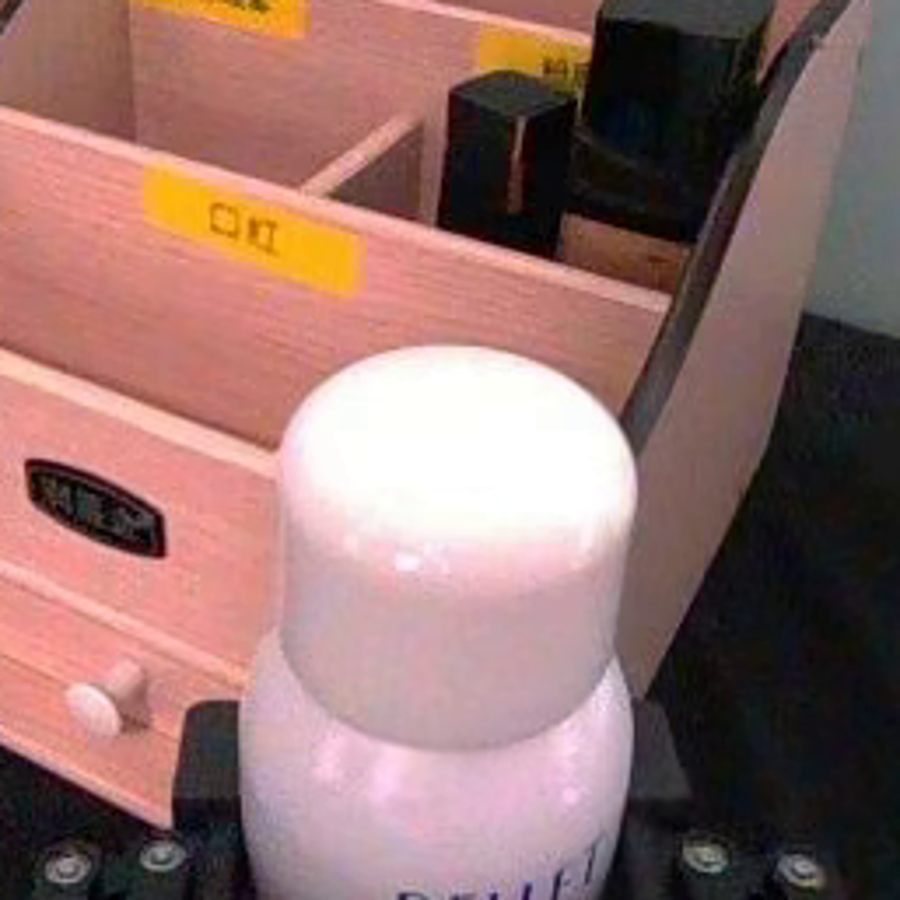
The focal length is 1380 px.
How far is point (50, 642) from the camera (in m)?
0.279
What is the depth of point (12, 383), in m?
0.238
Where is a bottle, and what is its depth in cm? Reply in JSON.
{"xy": [432, 702], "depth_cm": 12.4}
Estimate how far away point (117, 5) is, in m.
0.334
